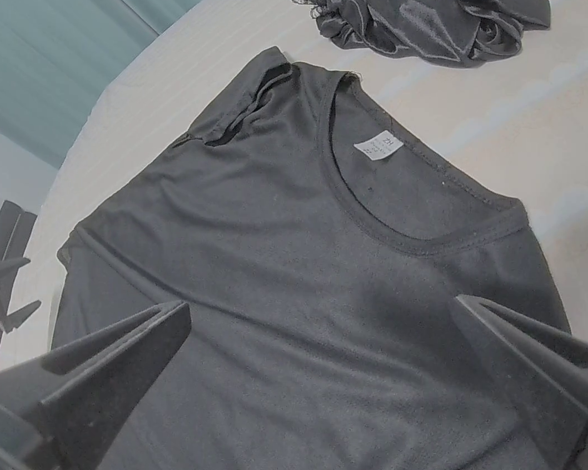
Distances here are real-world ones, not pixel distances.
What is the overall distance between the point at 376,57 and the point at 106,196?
50.6cm

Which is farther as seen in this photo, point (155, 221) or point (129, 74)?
point (129, 74)

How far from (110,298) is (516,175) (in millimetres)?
420

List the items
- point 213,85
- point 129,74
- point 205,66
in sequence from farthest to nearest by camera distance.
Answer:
1. point 129,74
2. point 205,66
3. point 213,85

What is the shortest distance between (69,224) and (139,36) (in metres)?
1.312

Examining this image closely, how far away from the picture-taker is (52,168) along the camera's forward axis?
2032mm

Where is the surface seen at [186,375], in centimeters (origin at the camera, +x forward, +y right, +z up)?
(22.1, -8.5, -11.4)

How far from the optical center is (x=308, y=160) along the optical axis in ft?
0.743

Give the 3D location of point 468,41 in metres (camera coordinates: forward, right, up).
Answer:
(0.157, 0.130, 0.135)

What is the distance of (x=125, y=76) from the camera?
3.283ft

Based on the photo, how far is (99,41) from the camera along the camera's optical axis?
1.220m

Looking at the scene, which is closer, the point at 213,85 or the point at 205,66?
the point at 213,85

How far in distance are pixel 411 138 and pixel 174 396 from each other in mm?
270

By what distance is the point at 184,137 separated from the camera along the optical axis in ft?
1.161

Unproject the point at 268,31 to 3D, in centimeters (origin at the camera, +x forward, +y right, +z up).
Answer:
(37.7, -4.5, 31.5)

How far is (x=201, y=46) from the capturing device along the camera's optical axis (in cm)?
54.1

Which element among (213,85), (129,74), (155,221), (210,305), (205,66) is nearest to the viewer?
(210,305)

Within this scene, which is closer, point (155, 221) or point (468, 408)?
point (468, 408)

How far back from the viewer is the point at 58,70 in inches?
52.02

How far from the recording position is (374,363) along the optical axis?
152mm

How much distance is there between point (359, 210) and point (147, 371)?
150 millimetres

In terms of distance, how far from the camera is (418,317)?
0.482ft

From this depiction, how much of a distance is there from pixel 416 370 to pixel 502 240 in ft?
0.262
